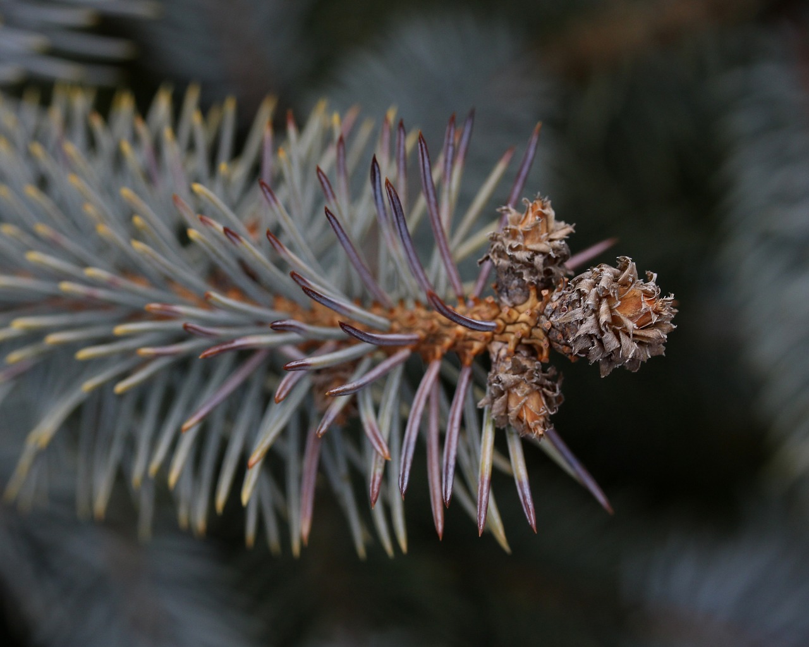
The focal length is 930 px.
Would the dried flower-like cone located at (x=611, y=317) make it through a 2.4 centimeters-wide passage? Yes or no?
Yes.
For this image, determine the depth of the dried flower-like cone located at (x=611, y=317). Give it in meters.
0.090 meters.
